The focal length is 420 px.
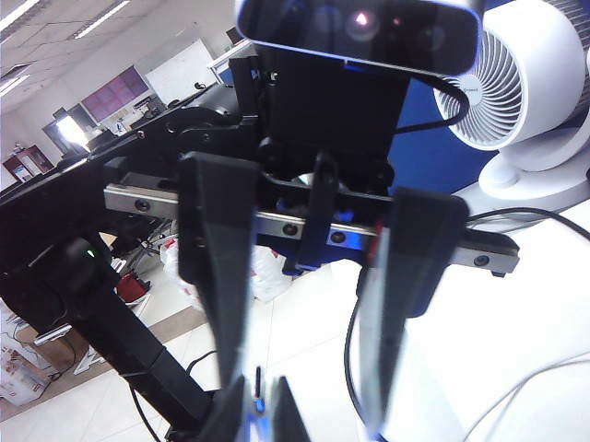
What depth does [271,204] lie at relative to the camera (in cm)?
17.7

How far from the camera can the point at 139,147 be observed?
27.2 centimetres

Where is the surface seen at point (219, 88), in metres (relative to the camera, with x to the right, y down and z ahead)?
(-0.055, -0.090, 0.290)

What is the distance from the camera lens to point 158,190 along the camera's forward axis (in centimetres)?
18.0

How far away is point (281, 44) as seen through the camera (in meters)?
0.132

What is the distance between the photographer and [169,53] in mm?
5268

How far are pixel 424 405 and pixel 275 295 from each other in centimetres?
195.0

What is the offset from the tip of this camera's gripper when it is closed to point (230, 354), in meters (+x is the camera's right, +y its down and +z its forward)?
(-0.011, 0.001, 0.024)

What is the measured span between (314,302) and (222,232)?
78.02 inches

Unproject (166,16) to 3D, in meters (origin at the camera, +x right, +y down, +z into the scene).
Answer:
(-1.636, -2.492, 5.152)

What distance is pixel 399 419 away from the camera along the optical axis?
1.516 ft

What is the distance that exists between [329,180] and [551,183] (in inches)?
23.82

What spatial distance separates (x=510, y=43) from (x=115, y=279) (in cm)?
55.7

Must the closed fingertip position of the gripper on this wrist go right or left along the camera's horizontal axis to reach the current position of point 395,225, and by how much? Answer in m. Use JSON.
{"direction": "right", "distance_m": 0.042}

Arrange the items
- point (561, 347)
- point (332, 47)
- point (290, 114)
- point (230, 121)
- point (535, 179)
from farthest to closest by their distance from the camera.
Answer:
1. point (535, 179)
2. point (561, 347)
3. point (230, 121)
4. point (290, 114)
5. point (332, 47)

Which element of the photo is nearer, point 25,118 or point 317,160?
point 317,160

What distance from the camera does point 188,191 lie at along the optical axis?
0.521ft

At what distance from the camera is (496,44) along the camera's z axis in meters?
0.565

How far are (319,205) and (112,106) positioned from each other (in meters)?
5.721

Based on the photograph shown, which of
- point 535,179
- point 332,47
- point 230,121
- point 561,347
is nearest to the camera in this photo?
point 332,47

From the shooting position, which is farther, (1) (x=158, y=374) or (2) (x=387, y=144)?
(1) (x=158, y=374)

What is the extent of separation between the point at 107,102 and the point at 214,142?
5621mm

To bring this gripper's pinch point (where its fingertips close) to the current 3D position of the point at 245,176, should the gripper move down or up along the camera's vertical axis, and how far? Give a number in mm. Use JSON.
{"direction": "up", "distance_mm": 52}

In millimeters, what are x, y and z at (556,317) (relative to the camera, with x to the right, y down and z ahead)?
(279, 107, 459)

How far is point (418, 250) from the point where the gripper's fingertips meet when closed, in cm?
7.7

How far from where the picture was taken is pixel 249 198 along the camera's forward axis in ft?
0.477

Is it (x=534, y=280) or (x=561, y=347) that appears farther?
(x=534, y=280)
